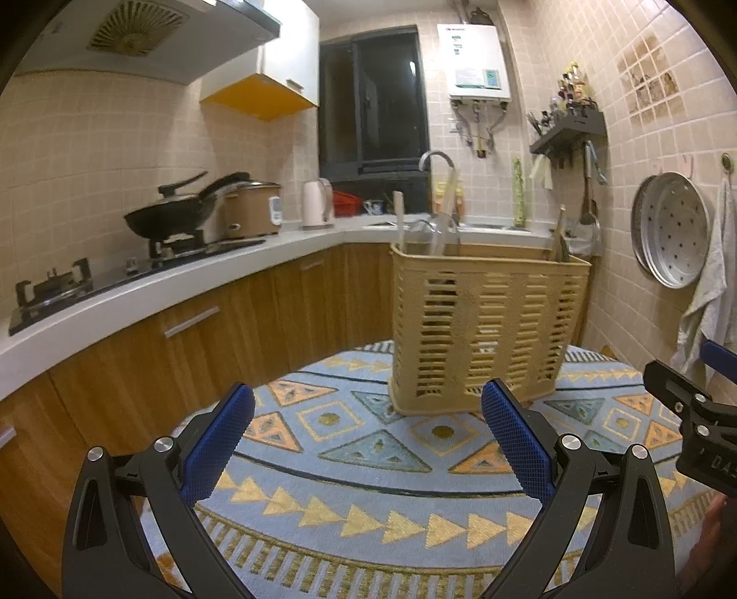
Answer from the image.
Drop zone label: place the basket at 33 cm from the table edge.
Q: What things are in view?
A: Basket, patterned cloth, stove, wok, rice cooker, kettle, cabinets, water heater
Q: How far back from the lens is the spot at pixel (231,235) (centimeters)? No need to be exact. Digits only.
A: 108
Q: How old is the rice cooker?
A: I can't tell the rice cooker's age from a photo.
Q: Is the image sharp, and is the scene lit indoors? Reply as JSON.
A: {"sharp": false, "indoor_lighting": true}
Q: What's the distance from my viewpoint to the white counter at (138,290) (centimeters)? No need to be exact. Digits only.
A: 33
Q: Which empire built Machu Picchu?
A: The Inca Empire
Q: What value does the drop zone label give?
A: The label gives 33 cm.
